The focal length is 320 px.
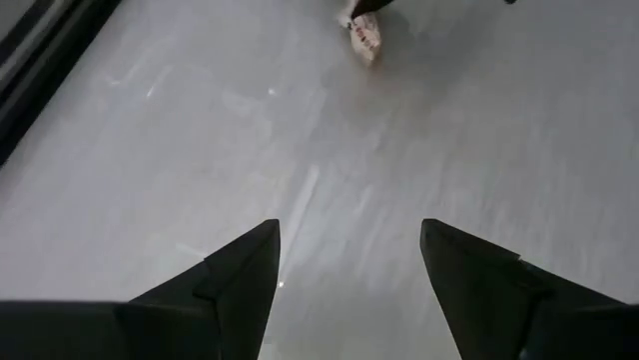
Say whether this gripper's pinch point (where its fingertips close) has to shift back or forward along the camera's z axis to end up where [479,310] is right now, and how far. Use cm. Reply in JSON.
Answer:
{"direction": "back", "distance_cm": 3.6}

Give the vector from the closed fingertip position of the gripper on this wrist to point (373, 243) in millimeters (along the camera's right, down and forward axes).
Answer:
(23, 19, 98)

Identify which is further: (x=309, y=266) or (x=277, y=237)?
(x=309, y=266)

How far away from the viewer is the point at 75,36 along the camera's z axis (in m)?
0.239

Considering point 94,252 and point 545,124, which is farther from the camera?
point 545,124

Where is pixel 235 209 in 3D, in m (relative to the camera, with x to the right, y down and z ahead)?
(-0.057, 0.017, 0.212)

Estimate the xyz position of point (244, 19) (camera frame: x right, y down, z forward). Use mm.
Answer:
(-62, -130, 257)

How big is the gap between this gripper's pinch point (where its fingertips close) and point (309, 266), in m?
0.100

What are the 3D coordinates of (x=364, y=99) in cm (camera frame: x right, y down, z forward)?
(3.1, -6.2, 23.9)

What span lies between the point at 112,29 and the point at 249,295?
27.0 cm

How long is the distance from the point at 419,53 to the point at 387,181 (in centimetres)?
11.0

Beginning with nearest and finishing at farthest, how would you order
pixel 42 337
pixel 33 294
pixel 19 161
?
pixel 42 337 < pixel 33 294 < pixel 19 161

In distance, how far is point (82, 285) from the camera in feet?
0.640

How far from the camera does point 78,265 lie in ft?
0.651

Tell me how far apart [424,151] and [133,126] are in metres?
0.206

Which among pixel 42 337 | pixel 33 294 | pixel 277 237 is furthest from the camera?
pixel 33 294

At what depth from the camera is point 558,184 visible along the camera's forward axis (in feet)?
0.733

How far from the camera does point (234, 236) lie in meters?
0.207

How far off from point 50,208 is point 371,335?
0.720 feet

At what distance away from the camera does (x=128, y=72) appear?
0.239 meters

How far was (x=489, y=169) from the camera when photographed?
0.739 feet

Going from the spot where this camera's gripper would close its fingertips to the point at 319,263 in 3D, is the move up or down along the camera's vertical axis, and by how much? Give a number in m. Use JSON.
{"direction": "down", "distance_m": 0.031}

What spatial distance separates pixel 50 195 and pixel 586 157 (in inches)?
14.56

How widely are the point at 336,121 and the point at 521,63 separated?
15.6 centimetres

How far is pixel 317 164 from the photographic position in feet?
0.731

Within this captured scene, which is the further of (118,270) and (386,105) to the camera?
(386,105)

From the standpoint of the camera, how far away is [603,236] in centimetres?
21.3
